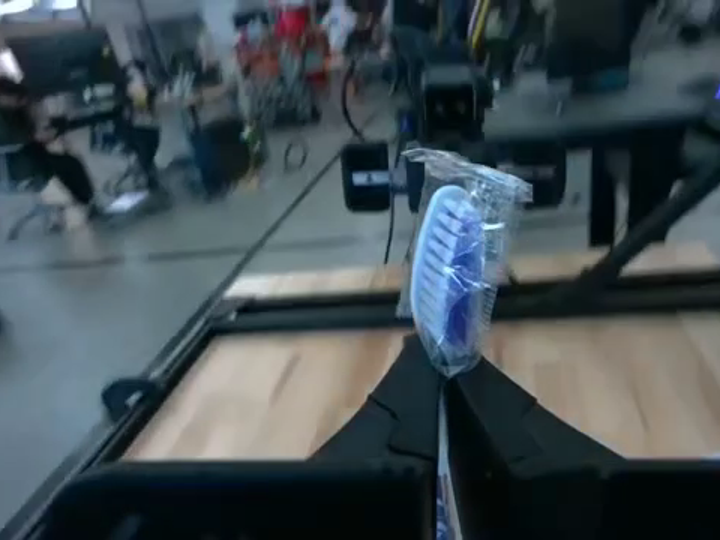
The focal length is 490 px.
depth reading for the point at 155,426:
57.4cm
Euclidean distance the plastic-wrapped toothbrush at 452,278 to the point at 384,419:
3.8cm
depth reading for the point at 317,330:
69.3cm
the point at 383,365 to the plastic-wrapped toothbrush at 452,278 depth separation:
50.4cm
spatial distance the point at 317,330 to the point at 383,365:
13.1cm
